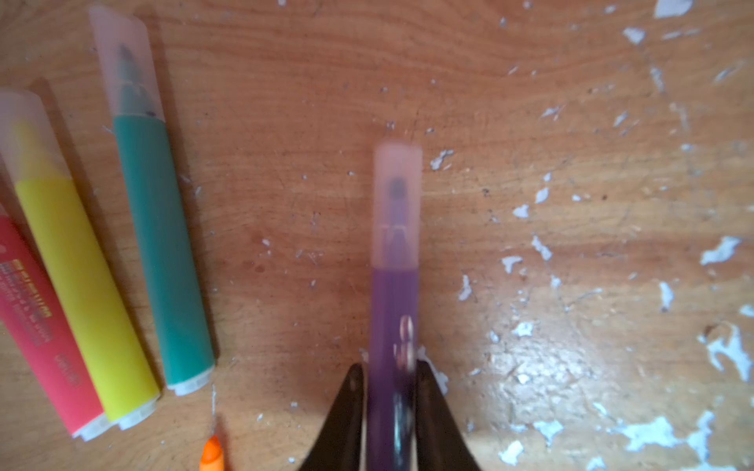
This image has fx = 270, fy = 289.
**Question:** To tap the green pen seen at (163, 244) on the edge farthest from the gripper, which edge should the gripper aim for, left or right as seen by the camera?
**Answer:** left

**Question:** If a push sent the purple pen seen at (394, 326) sliding away from the green pen seen at (163, 244), which direction would it head from the camera's viewpoint, left or right?
**Answer:** right

**Question:** Calling sorted(objects, key=lambda o: o.y) on pixel coordinates with y pointing down, which is last, the purple pen seen at (394, 326) or the green pen seen at (163, 244)?
**Answer:** the purple pen

